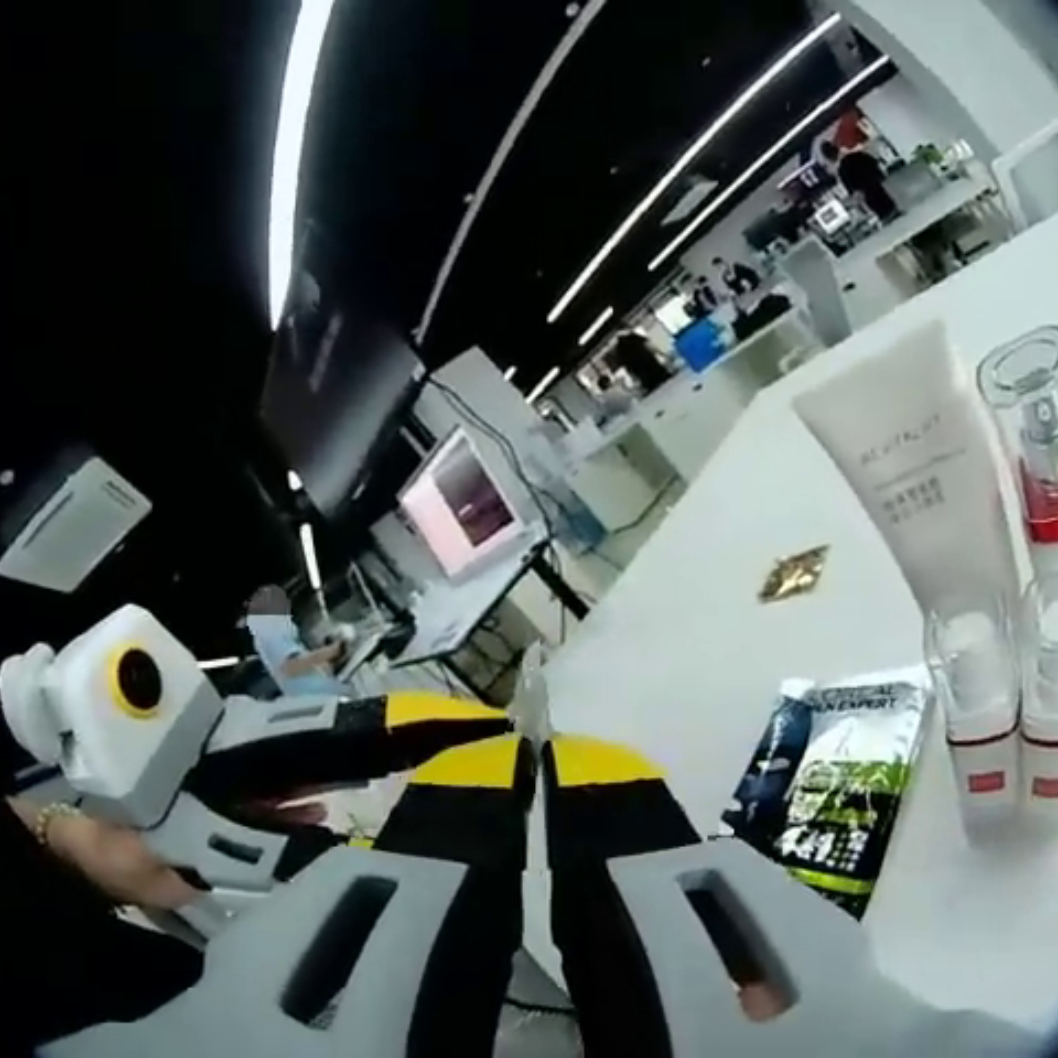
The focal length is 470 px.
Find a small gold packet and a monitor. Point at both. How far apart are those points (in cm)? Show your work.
Small gold packet: at (796, 574), depth: about 38.2 cm
Monitor: at (455, 501), depth: about 88.8 cm
Difference across the image: about 40.5 cm
Depth difference = 88.8 - 38.2 = 50.6 cm
Total distance = sqrt(difference across the image^2 + depth difference^2) = sqrt(40.5^2 + 50.6^2) = 64.8 cm
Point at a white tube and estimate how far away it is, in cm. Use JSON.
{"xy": [904, 435], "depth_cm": 10.7}
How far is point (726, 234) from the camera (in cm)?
428.5
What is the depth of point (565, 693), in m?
0.548
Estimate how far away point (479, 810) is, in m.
0.073
